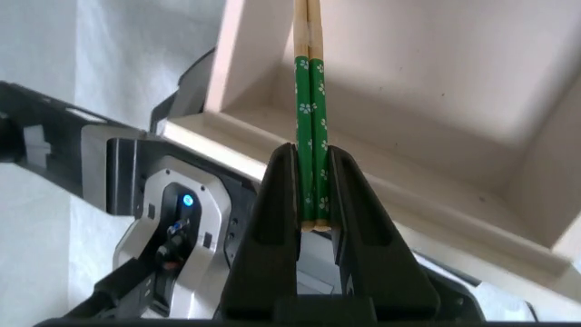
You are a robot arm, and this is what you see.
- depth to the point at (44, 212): 1185mm
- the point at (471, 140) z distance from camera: 363mm
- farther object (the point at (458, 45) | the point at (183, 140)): The point at (458, 45)
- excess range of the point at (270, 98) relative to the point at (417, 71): 62mm
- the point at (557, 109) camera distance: 316mm
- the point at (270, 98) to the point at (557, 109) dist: 338mm
